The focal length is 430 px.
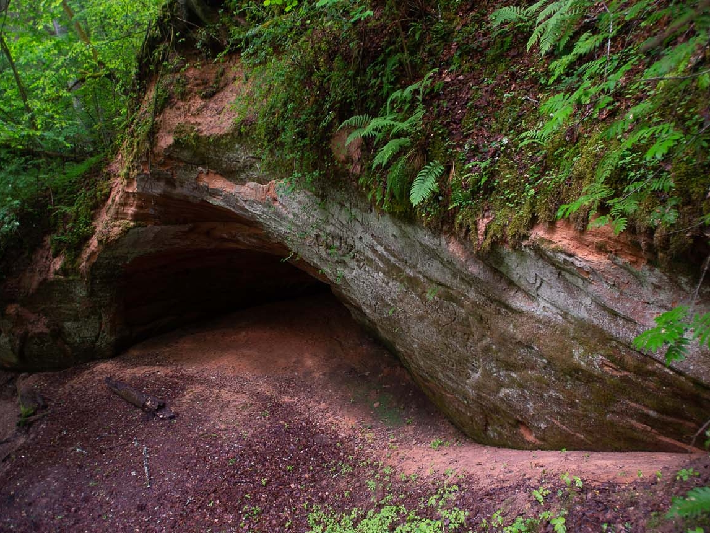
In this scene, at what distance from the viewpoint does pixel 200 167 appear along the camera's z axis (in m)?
6.54

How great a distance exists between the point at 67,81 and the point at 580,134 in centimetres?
1137

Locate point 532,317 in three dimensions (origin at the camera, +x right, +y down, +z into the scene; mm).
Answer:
(1576, 453, 3848)

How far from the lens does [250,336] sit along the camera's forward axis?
29.3 feet

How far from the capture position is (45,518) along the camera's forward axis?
17.7ft

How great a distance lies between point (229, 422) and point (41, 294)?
4742 mm

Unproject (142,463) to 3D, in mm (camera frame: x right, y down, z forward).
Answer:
(-2918, 2707, 5930)

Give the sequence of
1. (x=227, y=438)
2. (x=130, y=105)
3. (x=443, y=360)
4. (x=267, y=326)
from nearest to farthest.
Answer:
1. (x=443, y=360)
2. (x=227, y=438)
3. (x=130, y=105)
4. (x=267, y=326)

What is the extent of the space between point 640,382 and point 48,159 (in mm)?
11125

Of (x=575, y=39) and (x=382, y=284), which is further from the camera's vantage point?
(x=382, y=284)

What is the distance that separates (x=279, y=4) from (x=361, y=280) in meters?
3.81

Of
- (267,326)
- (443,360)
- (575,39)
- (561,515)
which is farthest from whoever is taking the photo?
(267,326)

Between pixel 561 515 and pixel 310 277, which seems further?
pixel 310 277

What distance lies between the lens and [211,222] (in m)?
7.63

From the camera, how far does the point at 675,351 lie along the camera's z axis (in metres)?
2.39

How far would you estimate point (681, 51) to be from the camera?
228 centimetres

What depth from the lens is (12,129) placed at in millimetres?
7999

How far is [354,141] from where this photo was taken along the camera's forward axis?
485 centimetres

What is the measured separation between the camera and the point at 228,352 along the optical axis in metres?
8.48

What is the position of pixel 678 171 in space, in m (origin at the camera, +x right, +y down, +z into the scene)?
(2.07, -0.61, 2.78)

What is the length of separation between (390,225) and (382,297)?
1.05 meters

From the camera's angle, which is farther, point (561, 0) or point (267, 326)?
point (267, 326)

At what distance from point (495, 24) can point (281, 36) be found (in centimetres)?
272
